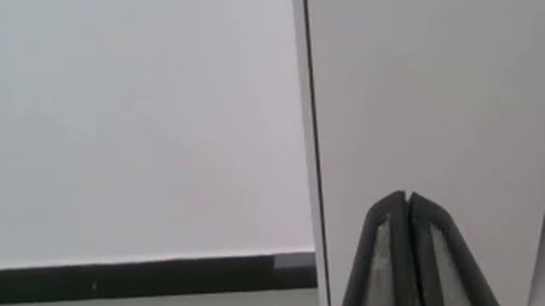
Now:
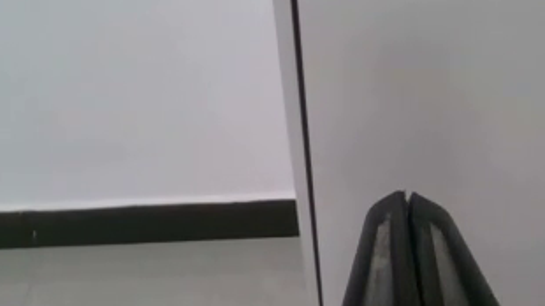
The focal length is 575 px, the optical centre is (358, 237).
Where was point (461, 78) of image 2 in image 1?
[416, 106]
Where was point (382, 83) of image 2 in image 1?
[368, 110]
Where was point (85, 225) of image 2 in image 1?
[137, 277]
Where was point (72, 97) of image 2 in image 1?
[142, 168]
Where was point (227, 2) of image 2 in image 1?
[261, 95]
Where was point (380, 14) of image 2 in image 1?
[365, 66]
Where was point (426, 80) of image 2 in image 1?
[395, 107]
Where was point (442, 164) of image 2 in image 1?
[410, 167]
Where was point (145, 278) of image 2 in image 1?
out of view
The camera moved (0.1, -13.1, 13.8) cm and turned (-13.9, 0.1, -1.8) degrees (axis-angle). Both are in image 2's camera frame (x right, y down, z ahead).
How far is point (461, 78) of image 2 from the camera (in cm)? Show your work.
Match in image 1: (416, 106)
Lens distortion: small
Without the rotation = (416, 106) rotated by (13.9, -0.1, 1.8) degrees = (427, -50)
Disparity in y = -50 - 78 = -128 px
Pixels from centre = -50 - 237 = -287 px
Depth = (focal length × move down - pixels from centre × move ahead) / disparity = (575 × (-13.1) - (-287) × 13.8) / (-128) = (-7532.5 - (-3960.6)) / (-128) = -3571.9 / (-128) = 27.9 cm
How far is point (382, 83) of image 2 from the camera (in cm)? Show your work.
Match in image 1: (368, 110)
Lens distortion: small
Without the rotation = (368, 110) rotated by (13.9, -0.1, 1.8) degrees = (375, -47)
Disparity in y = -47 - 83 = -130 px
Pixels from centre = -47 - 237 = -284 px
Depth = (focal length × move down - pixels from centre × move ahead) / disparity = (575 × (-13.1) - (-284) × 13.8) / (-130) = (-7532.5 - (-3919.2)) / (-130) = -3613.3 / (-130) = 27.8 cm
